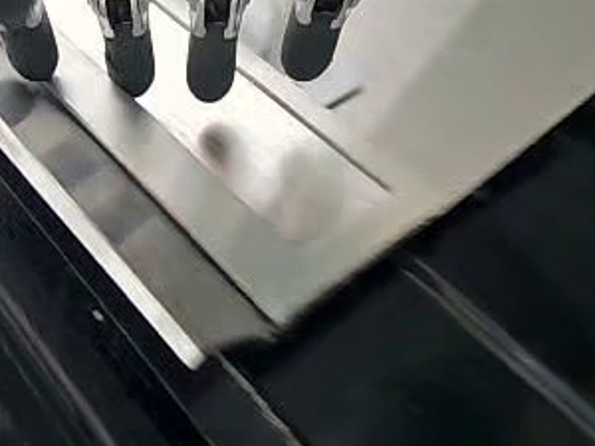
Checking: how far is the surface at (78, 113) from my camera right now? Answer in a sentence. The estimated depth of the surface at (78, 113) from the camera is 18.0 cm.
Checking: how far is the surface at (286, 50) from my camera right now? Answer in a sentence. The estimated depth of the surface at (286, 50) from the camera is 16.6 cm.
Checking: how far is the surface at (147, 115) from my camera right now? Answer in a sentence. The estimated depth of the surface at (147, 115) from the camera is 18.3 cm.
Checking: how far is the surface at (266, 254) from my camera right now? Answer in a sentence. The estimated depth of the surface at (266, 254) from the camera is 16.5 cm.
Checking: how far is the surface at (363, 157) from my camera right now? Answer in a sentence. The estimated depth of the surface at (363, 157) from the camera is 18.9 cm.
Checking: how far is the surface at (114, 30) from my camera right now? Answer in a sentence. The estimated depth of the surface at (114, 30) from the camera is 14.6 cm.
